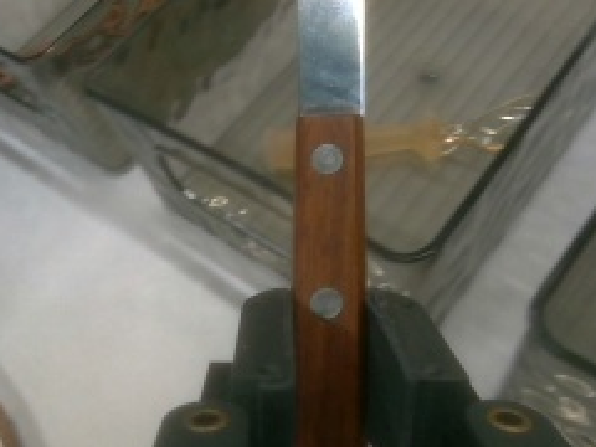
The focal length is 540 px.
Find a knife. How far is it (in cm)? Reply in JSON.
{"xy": [329, 222], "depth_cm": 8.8}
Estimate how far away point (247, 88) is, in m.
0.289
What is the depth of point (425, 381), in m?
0.070
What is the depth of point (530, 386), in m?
0.159
